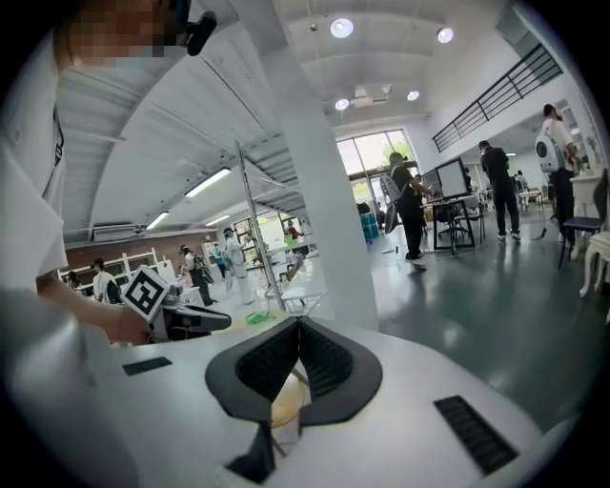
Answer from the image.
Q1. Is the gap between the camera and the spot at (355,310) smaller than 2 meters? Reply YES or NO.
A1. YES

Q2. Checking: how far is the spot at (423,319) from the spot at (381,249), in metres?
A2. 2.49

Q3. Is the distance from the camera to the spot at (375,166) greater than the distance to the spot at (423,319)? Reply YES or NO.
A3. YES

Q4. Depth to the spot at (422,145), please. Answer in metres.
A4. 4.58

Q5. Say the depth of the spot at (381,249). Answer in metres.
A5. 3.10

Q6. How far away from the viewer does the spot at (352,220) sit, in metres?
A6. 0.70

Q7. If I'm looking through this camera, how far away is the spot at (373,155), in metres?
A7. 5.16

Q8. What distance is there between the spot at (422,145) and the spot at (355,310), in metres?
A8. 7.95

